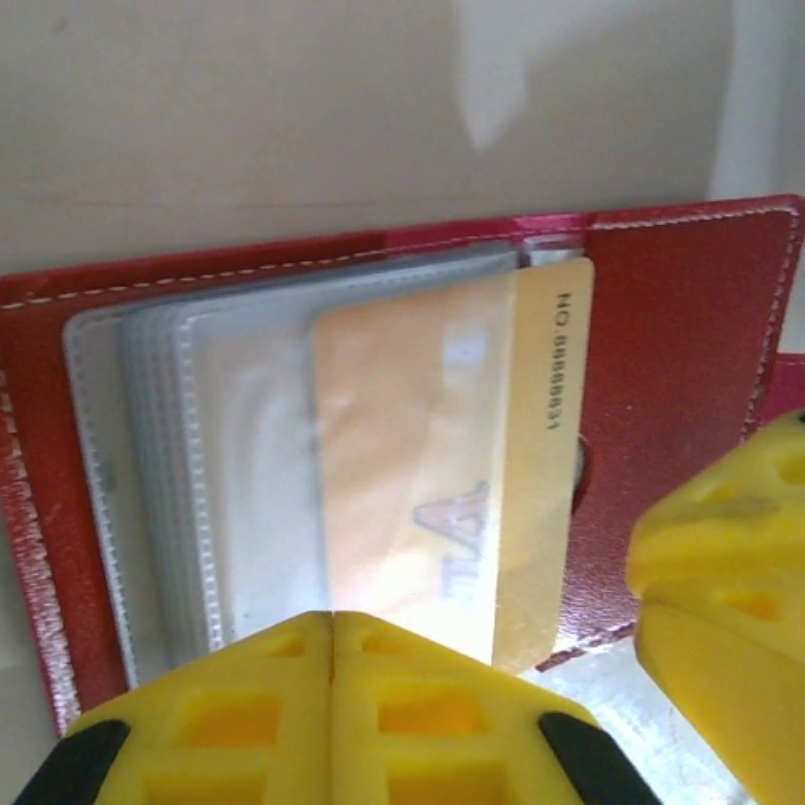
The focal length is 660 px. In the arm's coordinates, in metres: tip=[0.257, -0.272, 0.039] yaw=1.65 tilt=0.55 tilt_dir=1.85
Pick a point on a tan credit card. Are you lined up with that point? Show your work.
Tan credit card: pixel (416, 369)
Spot straight below the gripper: (298, 607)
Gap right in the image ~ 0.021 m
Gap up in the image ~ 0.035 m
Image right, in the arm's axes = (cos(yaw), sin(yaw)) = (cos(1.65), sin(1.65)) = (-0.079, 0.997)
Image up, in the arm's axes = (-sin(yaw), cos(yaw)) = (-0.997, -0.079)
Move = gap right * image right + gap up * image up = 0.021 * (-0.079, 0.997) + 0.035 * (-0.997, -0.079) = (-0.037, 0.018) m
Target = tip + move = (0.257, -0.272) + (-0.037, 0.018) = (0.220, -0.254) m
Length of the move = sqrt((-0.037)**2 + 0.018**2) = 0.041 m
Lined up (within 0.02 m)? 0.041 >= 0.02, so no
